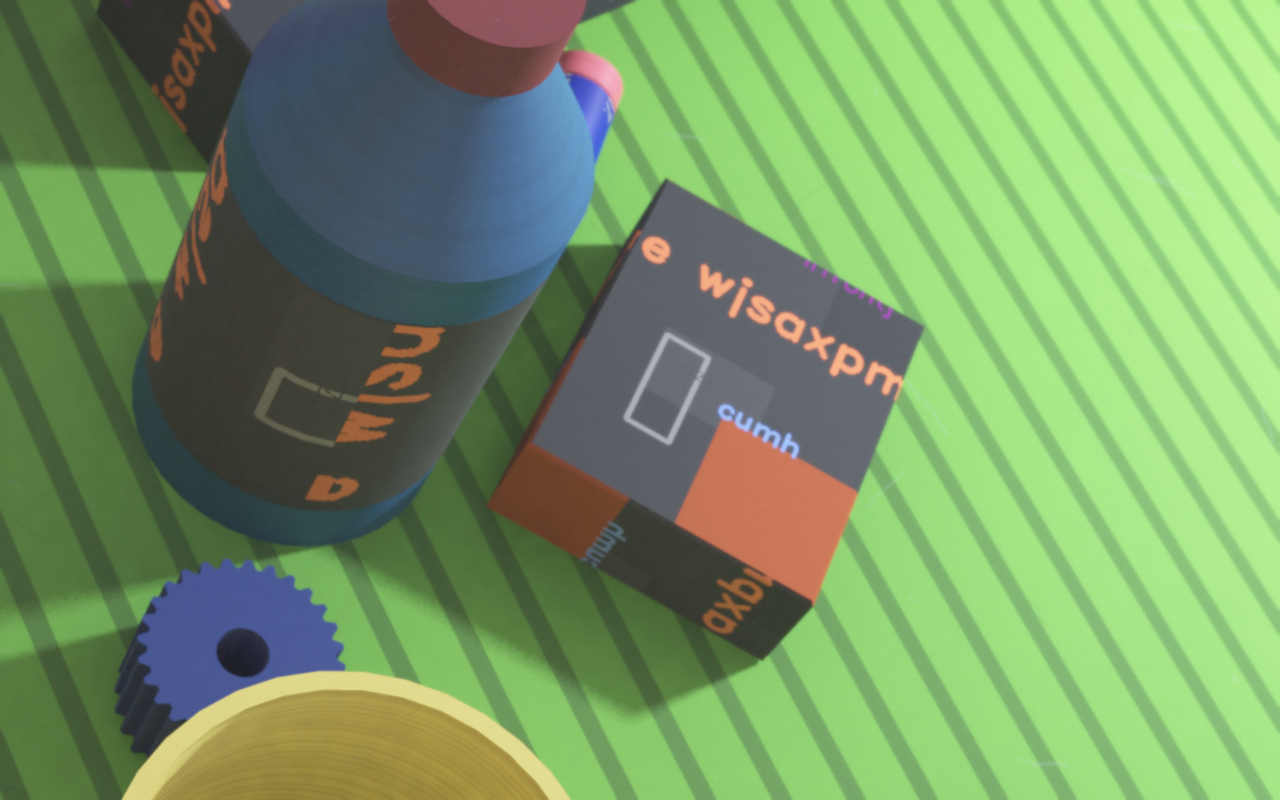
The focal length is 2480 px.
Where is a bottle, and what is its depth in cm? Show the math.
Pixel: (360, 258)
Opposite edges: (202, 187), (527, 310)
Span in the image = √((527 − 202)² + (310 − 187)²) = 347 px
True span ≈ 6.2 cm
Depth = focal length × true span / span in the image = 2480 × 6.2 / 347 = 44.3 cm
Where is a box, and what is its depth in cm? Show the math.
Pixel: (712, 422)
Opposite edges: (573, 340), (855, 498)
Span in the image = √((855 − 573)² + (498 − 340)²) = 323 px
True span ≈ 6.7 cm
Depth = focal length × true span / span in the image = 2480 × 6.7 / 323 = 51.4 cm
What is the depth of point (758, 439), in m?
0.51
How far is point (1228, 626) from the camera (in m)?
0.57
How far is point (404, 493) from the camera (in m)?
0.49
